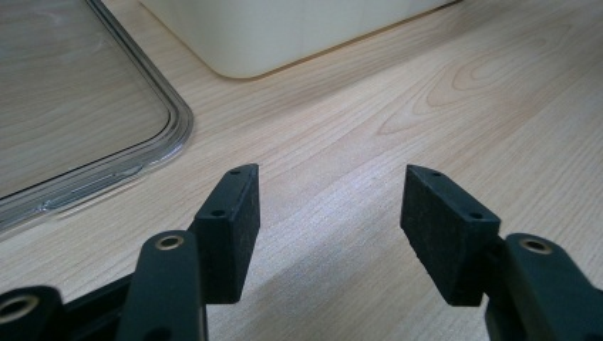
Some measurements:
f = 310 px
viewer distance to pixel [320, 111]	18.5 cm
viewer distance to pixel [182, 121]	17.0 cm
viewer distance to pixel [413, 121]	18.2 cm
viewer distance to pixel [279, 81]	20.3 cm
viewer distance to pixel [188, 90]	19.3 cm
